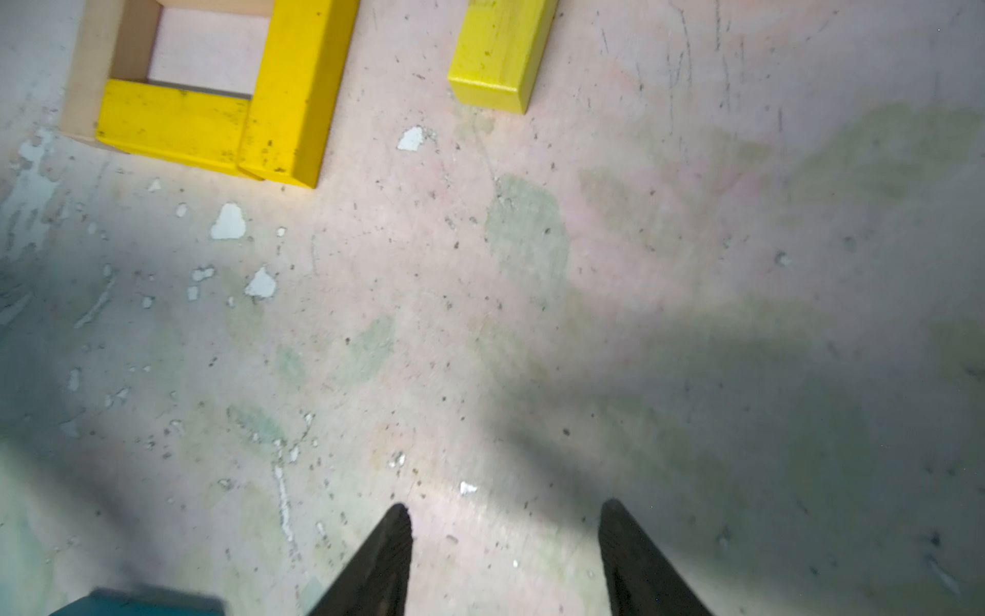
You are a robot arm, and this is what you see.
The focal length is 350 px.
Are my fingertips within 7.8 centimeters of the yellow side block located at (285,135)? (yes/no)
no

